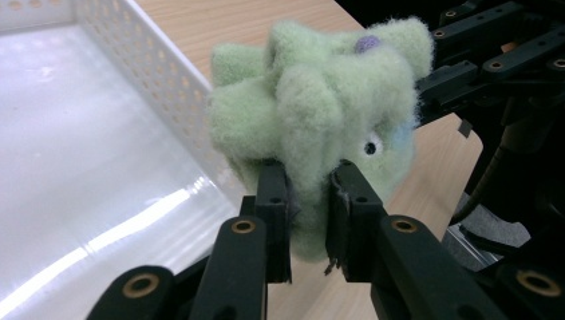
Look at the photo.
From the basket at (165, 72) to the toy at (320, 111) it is 19.3 cm.
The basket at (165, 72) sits 23.1 cm from the camera.
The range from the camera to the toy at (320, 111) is 7.8 cm.
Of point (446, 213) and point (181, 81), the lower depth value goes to point (181, 81).
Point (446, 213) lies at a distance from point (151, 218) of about 34.3 cm.
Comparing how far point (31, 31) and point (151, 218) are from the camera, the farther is point (31, 31).
